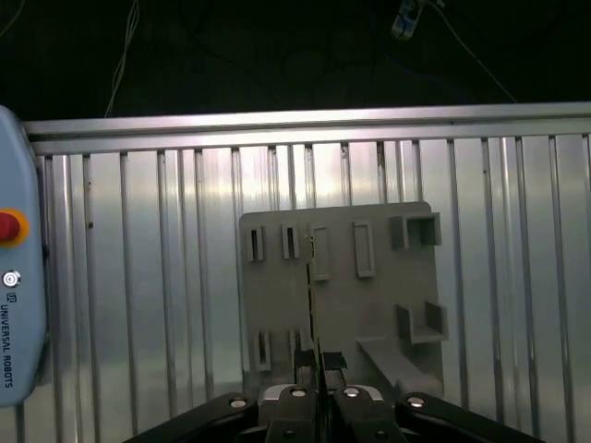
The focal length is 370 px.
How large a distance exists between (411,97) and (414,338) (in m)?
1.061

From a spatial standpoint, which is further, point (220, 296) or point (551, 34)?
point (551, 34)

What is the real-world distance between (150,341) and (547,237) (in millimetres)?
452

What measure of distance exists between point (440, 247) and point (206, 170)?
269 millimetres

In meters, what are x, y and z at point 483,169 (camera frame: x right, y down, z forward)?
(0.213, -0.065, 0.409)

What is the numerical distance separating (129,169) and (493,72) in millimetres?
1300

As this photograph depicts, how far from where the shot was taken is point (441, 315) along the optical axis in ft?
1.166

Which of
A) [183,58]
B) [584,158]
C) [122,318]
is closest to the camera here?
[122,318]

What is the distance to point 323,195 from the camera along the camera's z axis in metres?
0.398

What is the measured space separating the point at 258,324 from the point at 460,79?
120.5 centimetres

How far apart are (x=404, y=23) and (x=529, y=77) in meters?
0.474

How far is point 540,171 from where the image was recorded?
41.0 cm

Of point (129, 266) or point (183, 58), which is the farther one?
point (183, 58)

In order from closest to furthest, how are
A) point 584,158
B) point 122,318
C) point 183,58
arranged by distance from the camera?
point 122,318, point 584,158, point 183,58

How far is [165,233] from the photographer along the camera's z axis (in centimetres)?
39.1

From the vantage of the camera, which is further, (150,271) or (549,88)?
(549,88)

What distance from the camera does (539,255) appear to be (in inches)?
16.02

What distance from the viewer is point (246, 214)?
1.267 feet

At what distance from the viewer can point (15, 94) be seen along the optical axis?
1.174 meters

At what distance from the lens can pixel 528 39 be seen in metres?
1.258

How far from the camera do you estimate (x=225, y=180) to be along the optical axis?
0.395 m

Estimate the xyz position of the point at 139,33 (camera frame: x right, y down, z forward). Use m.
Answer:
(-0.510, -0.641, 1.199)

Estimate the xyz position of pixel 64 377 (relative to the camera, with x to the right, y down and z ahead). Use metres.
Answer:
(-0.242, 0.159, 0.381)
